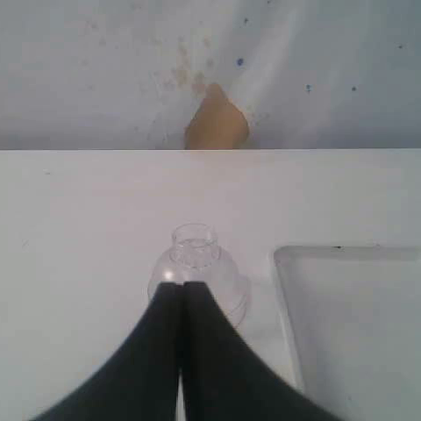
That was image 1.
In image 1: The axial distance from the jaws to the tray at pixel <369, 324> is 209 millimetres.
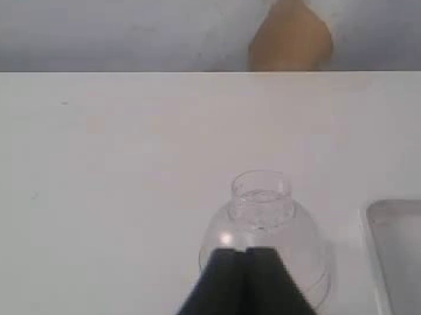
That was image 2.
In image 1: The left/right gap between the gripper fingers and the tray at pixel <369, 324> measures 164 millimetres right.
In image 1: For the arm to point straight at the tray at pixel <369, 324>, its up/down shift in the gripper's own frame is 166 millimetres down.
